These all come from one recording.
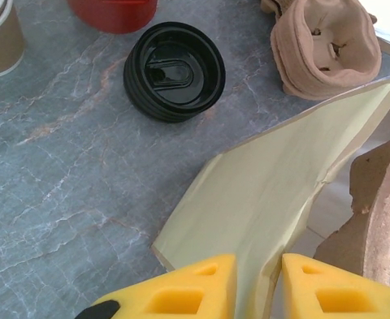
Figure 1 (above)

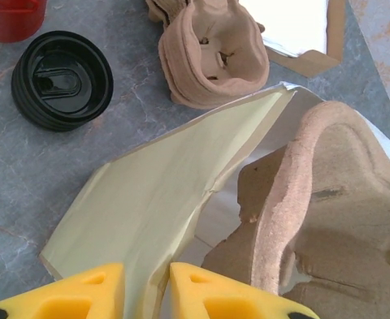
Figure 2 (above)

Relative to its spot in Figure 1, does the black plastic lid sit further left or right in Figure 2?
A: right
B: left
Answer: B: left
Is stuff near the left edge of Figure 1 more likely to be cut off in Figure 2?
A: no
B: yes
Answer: B: yes
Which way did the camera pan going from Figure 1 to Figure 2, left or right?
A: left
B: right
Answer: B: right
